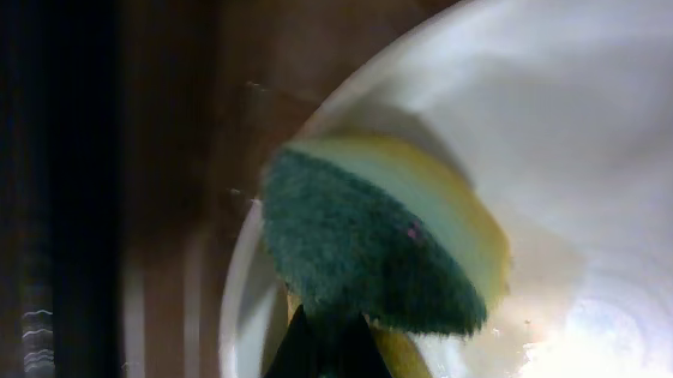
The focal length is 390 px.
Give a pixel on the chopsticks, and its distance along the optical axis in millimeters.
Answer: Not in frame.
